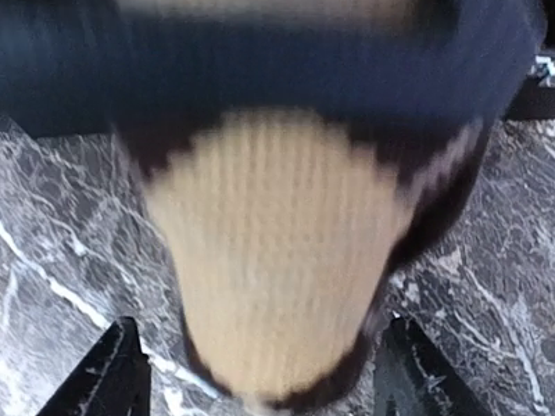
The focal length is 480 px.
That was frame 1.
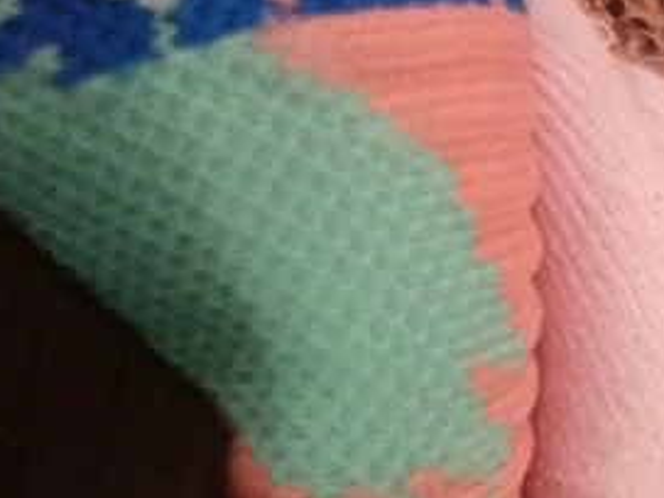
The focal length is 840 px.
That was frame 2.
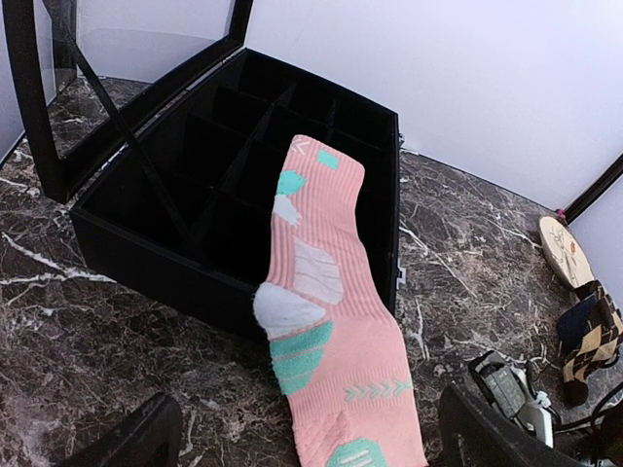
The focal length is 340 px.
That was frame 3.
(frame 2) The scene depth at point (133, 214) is 44 millimetres.
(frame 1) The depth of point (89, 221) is 244 millimetres.
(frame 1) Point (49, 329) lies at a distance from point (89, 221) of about 63 millimetres.
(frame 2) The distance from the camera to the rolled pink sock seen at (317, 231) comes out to 45 millimetres.
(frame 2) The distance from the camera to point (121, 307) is 46 millimetres.
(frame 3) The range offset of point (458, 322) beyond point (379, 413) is 147 millimetres.
